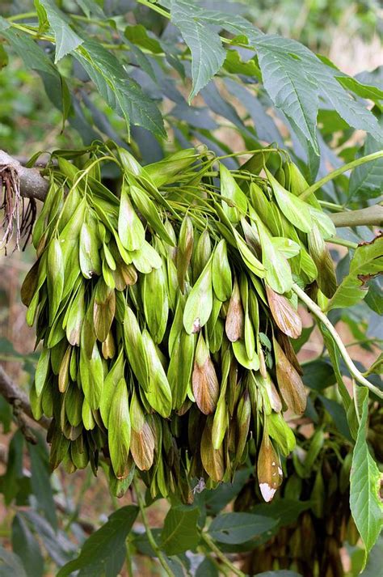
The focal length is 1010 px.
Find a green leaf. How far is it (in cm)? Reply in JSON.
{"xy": [290, 82], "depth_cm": 37.9}
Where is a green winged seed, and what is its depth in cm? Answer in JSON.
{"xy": [119, 430], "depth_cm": 35.9}
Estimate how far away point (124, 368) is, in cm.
36.8
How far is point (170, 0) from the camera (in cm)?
39.7
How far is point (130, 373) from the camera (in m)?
0.366
